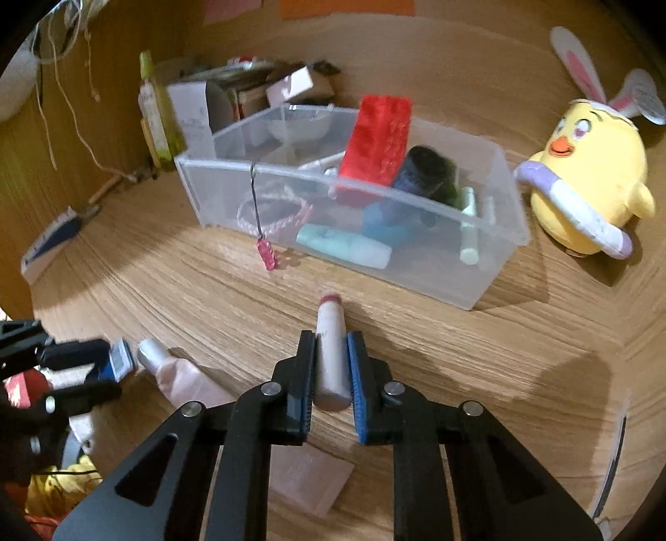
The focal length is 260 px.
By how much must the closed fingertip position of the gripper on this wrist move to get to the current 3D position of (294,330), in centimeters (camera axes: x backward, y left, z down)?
(-2.9, 2.2, -0.3)

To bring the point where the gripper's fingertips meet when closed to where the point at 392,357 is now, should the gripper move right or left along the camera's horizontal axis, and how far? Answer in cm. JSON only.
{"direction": "right", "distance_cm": 3.7}

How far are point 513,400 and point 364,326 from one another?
0.368 feet

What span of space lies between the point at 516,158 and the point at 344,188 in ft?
1.011

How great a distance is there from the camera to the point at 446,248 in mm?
132

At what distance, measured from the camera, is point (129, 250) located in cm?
22.0

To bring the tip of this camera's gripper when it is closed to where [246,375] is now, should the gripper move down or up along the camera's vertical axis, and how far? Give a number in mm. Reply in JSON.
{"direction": "down", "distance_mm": 22}

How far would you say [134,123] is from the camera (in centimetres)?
32.7

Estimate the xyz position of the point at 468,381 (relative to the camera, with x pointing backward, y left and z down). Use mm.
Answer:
(-129, -85, 63)

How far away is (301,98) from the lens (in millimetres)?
287

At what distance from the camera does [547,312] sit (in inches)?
5.97

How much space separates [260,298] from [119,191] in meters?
0.396

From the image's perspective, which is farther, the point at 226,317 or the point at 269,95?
the point at 269,95

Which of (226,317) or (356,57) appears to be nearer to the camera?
(226,317)

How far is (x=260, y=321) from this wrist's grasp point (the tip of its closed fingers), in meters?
0.057

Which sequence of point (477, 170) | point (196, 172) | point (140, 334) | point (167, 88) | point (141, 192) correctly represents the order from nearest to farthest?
point (140, 334) < point (196, 172) < point (477, 170) < point (167, 88) < point (141, 192)

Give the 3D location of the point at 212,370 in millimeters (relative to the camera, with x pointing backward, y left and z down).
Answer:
(-141, 72, 58)

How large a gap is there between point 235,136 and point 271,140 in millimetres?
59

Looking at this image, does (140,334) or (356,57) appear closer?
(140,334)

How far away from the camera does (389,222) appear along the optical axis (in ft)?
0.451

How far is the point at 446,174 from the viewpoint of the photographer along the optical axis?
0.123 meters

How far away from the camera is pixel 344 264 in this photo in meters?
0.188

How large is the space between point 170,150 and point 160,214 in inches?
5.60

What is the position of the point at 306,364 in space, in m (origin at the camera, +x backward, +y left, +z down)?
(-0.092, 0.008, 0.033)

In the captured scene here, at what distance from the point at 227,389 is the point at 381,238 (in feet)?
0.422

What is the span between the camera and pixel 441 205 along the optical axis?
0.115 metres

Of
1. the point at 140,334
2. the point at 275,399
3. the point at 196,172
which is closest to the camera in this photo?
the point at 275,399
